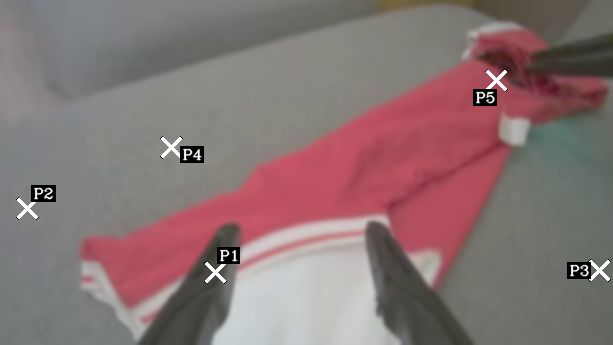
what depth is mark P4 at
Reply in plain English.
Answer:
Mark P4 has a depth from the camera of 261 millimeters.
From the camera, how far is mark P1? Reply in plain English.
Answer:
From the lens, mark P1 is about 79 millimeters away.
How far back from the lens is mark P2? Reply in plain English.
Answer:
From the lens, mark P2 is about 209 millimeters away.
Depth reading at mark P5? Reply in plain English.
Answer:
Mark P5 has a depth from the camera of 369 millimeters.
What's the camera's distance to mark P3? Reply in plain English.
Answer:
From the viewpoint of this photo, mark P3 is 269 millimeters away.
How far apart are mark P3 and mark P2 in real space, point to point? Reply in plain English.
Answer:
Mark P2 lies at a distance from mark P3 of about 450 millimeters.
